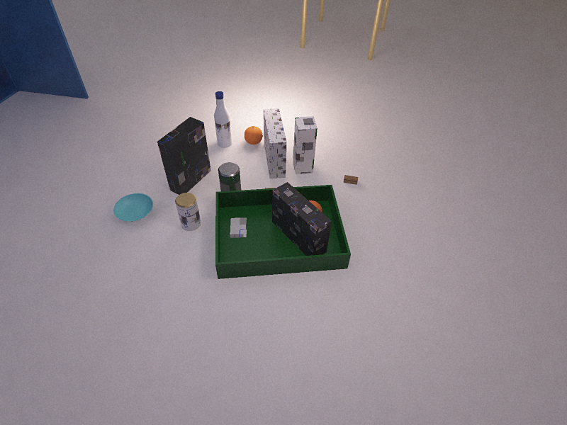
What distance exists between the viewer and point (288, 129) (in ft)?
5.676

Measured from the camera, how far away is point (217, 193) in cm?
135.5

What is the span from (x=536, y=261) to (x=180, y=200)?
114.8 centimetres

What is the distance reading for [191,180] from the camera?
57.13 inches

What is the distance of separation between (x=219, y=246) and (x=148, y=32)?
5.475 ft

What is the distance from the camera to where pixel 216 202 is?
132.6cm

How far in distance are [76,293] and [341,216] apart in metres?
0.868

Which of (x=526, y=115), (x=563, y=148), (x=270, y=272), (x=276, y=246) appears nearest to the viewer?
(x=270, y=272)

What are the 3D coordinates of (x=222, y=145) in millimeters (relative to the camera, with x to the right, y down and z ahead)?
(-245, -271, 1628)

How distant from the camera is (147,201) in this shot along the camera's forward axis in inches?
55.53

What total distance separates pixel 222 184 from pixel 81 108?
0.886m

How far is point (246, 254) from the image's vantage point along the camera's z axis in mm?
1276

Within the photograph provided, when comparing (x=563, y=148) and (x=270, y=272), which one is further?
(x=563, y=148)

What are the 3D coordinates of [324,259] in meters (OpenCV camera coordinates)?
(0.124, 0.141, 1.201)

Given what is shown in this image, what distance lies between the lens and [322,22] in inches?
97.36

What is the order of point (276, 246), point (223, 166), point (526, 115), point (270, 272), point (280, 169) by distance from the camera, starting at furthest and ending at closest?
point (526, 115) > point (280, 169) > point (223, 166) > point (276, 246) > point (270, 272)

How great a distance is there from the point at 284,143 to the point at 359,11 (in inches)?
65.57

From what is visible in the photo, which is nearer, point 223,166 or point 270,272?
point 270,272

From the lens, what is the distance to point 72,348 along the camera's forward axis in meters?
1.063

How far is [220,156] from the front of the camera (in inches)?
63.04

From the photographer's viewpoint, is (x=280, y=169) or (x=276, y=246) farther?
(x=280, y=169)

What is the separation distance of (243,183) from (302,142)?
0.876 feet

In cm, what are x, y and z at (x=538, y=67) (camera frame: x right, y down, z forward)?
(135.8, -77.2, 214.3)
